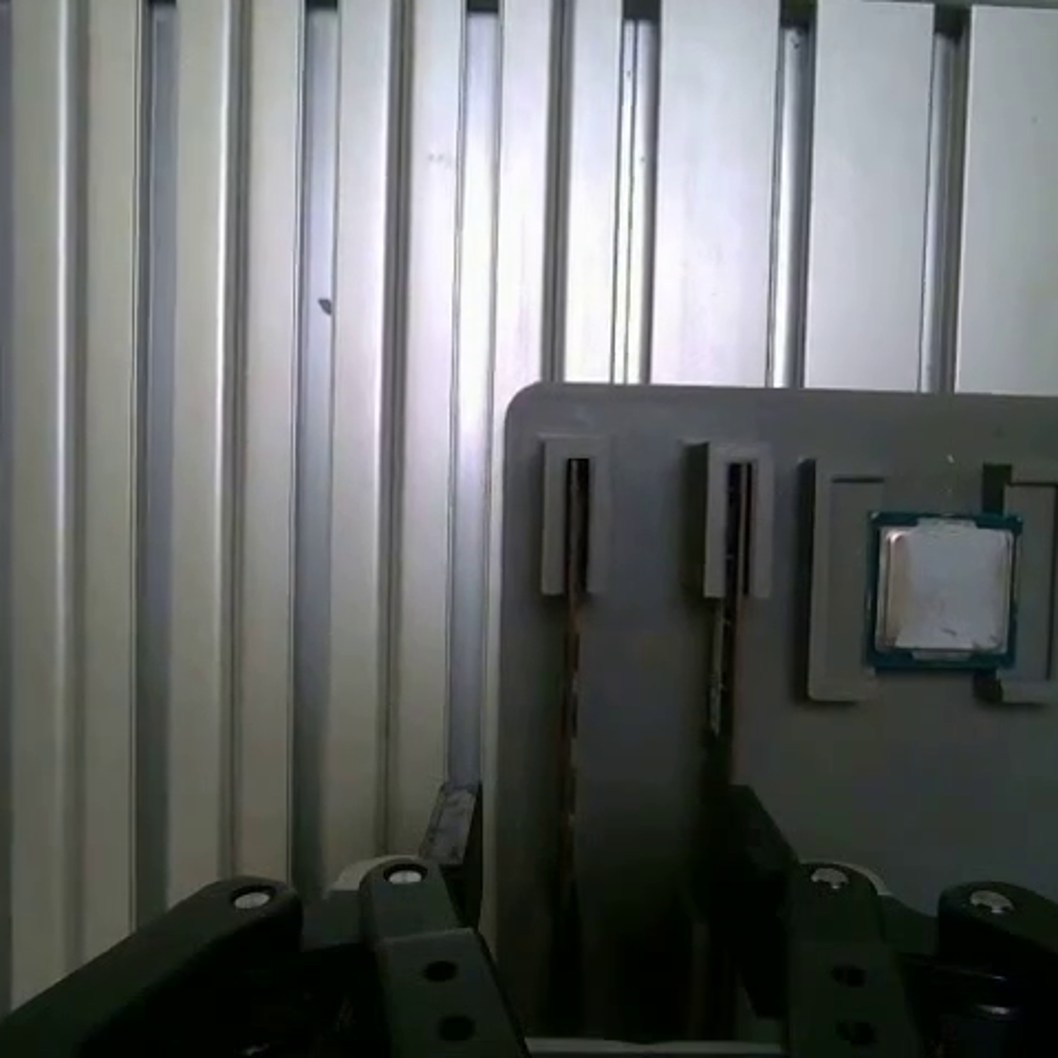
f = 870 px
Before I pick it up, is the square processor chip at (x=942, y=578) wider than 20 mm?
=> Yes
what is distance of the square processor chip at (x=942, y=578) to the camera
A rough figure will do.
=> Roughly 8 in.
